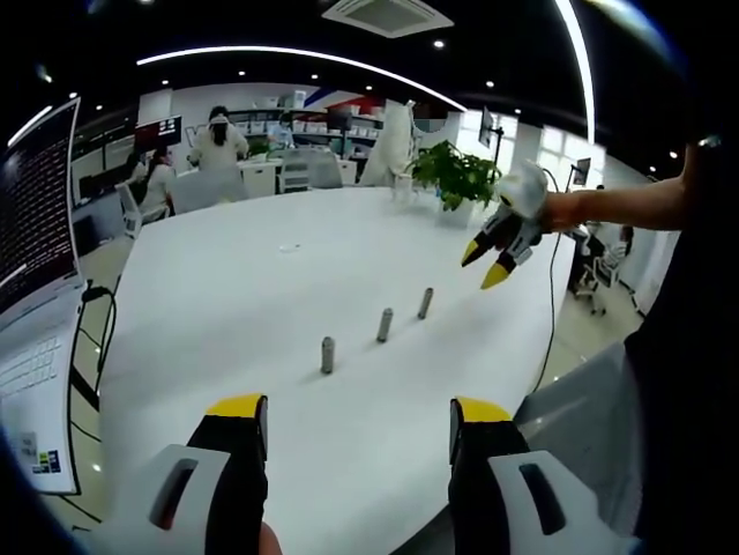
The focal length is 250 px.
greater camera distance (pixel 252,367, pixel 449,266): pixel 449,266
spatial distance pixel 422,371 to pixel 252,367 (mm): 232
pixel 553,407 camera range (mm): 220
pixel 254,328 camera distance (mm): 350
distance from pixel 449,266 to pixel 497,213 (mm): 267
